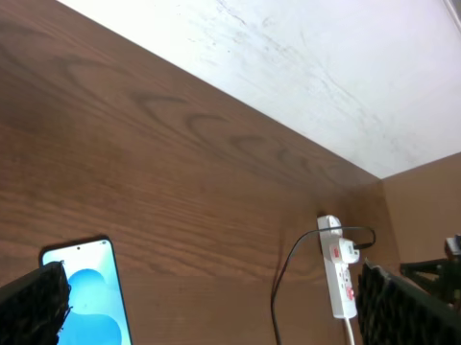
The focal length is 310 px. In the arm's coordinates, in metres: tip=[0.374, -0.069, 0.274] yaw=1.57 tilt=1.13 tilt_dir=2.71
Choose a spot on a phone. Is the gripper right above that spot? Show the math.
Phone: pixel (95, 326)
Where the gripper would land: (12, 322)
Offset right in the image ≈ 0.073 m
Offset up in the image ≈ 0.000 m
Image right, in the arm's axes = (cos(yaw), sin(yaw)) = (cos(1.57), sin(1.57)) = (0.001, 1.000)
Image up, in the arm's axes = (-sin(yaw), cos(yaw)) = (-1.000, 0.001)
Move = offset right * image right + offset up * image up = 0.073 * (0.001, 1.000) + 0.000 * (-1.000, 0.001) = (0.000, 0.073) m
New position = tip + move = (0.374, -0.069) + (0.000, 0.073) = (0.374, 0.004) m
Length of the move = sqrt(0.000^2 + 0.073^2) = 0.073 m
Lined up (within 0.02 m)? 0.073 >= 0.02, so no
